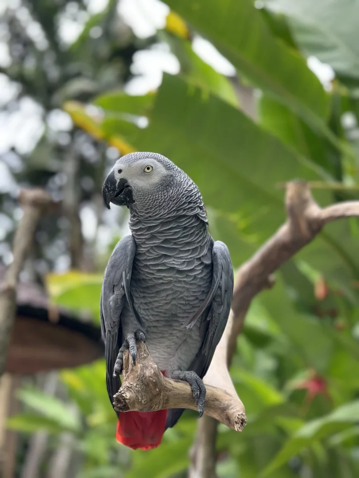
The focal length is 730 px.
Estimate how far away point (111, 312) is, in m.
0.753
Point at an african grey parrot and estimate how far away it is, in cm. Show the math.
Location: (162, 286)
Edge pixels: (158, 444), (160, 155)
Apparent span = √((160 - 158)² + (444 - 155)²) = 289 px
Actual span ≈ 30.0 cm
Depth = focal length · actual span / apparent span = 730 · 30.0 / 289 = 75.8 cm
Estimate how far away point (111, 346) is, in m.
0.774
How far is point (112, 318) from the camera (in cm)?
75.3
